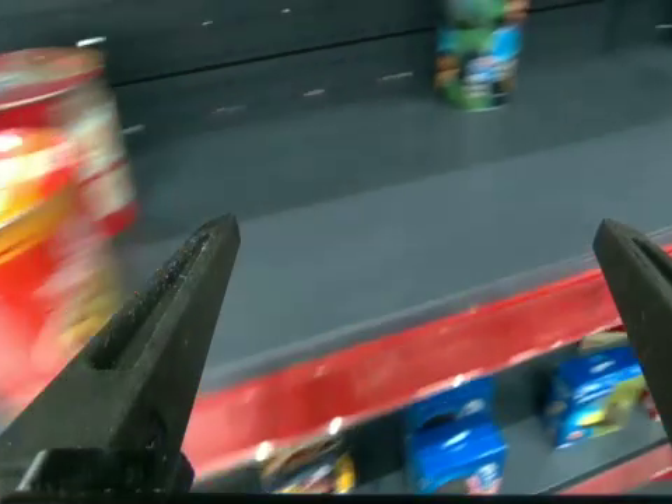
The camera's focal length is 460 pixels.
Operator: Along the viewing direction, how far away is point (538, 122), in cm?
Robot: Depth: 40.6 cm.
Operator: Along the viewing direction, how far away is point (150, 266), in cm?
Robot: Depth: 31.0 cm.
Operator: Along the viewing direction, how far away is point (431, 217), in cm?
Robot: Depth: 31.5 cm.
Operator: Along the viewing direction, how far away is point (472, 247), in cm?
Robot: Depth: 28.6 cm.
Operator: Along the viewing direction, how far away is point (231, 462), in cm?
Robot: Depth: 23.9 cm.
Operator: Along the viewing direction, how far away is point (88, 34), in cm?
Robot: Depth: 39.1 cm.
